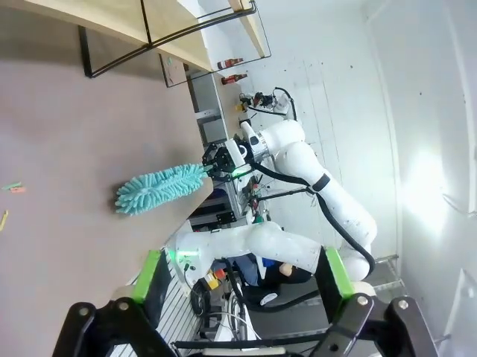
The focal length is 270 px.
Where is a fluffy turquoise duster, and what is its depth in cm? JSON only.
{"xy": [150, 190], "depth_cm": 54.2}
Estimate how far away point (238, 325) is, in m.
1.052
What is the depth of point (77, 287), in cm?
36.3
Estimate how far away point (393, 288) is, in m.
2.913
